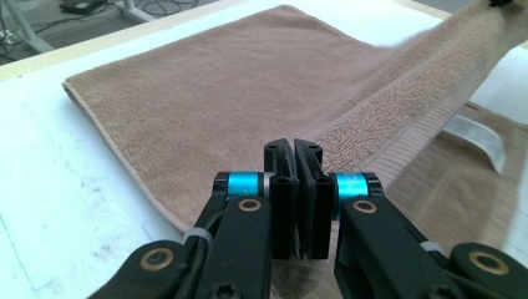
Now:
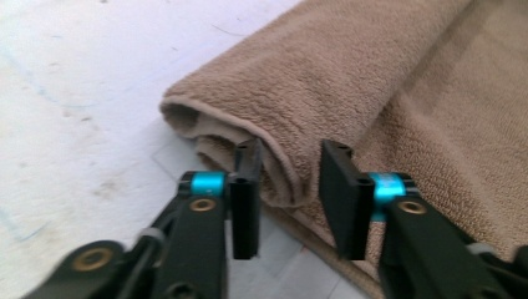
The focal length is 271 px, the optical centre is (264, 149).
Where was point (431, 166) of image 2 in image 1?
hidden
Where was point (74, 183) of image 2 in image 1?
[80, 245]
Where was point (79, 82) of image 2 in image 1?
[95, 157]
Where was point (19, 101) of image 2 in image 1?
[49, 171]
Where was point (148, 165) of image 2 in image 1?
[138, 233]
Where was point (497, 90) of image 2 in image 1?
[429, 183]
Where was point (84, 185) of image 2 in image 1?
[87, 246]
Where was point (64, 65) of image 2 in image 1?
[86, 141]
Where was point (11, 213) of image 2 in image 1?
[30, 267]
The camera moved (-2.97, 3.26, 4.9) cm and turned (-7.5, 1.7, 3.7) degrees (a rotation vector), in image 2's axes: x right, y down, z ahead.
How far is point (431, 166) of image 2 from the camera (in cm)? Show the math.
Same point in image 1: hidden, so can't triangulate
Depth by eye: about 14.2 cm
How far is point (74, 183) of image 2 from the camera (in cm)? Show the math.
Same point in image 1: (80, 245)
Lens distortion: small
With the camera's turn undone = (80, 245) rotated by (7.5, -1.7, -3.7) degrees = (81, 220)
Parallax in y = 220 - 183 = 37 px
Pixels from centre = 220 - 149 = 71 px
Depth = (focal length * move down - pixels from centre * move ahead) / parallax = (271 * 3.26 - 71 * 4.9) / 37 = (883.46 - 347.9) / 37 = 535.56 / 37 = 14.5 cm
